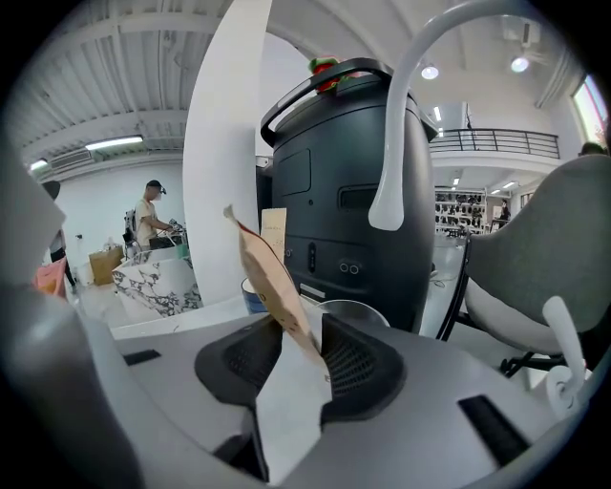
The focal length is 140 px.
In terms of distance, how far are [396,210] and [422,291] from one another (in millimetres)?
321

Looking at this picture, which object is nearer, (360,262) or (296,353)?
(296,353)

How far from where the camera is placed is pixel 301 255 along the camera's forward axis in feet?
1.46

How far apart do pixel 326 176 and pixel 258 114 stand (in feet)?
1.35

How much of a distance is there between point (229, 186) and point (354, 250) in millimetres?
428

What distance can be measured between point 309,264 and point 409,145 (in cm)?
38.8

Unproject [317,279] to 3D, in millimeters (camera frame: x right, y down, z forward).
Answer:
(37, 109, 409)

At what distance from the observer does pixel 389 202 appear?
10.7cm

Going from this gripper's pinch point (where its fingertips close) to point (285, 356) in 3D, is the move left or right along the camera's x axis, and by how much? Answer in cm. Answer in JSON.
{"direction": "left", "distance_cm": 2.1}

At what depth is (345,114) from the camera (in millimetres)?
273

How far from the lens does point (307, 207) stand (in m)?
0.40

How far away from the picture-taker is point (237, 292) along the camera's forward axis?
48.9 centimetres

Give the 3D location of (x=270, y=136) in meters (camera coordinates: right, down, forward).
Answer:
(-0.128, -0.397, 0.463)

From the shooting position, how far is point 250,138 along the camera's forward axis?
0.44m

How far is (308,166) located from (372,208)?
311 mm

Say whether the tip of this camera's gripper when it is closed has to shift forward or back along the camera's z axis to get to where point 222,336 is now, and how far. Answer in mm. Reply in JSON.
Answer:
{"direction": "back", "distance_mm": 49}

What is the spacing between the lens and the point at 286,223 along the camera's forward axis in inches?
18.66

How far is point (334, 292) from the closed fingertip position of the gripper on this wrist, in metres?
0.29

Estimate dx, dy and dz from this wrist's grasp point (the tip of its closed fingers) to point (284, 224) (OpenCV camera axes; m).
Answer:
(-0.032, -0.085, 0.162)

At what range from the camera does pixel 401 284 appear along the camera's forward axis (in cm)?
27.9

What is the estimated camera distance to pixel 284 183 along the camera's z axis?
1.496ft

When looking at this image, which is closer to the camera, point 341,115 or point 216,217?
point 341,115

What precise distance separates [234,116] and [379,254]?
62.9cm

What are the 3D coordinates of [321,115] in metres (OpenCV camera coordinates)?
(0.044, -0.336, 0.309)

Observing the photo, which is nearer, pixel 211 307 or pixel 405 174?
pixel 405 174

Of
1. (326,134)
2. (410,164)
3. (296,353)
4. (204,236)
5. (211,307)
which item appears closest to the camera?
(296,353)

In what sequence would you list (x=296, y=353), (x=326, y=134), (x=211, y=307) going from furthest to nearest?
(x=326, y=134) → (x=211, y=307) → (x=296, y=353)
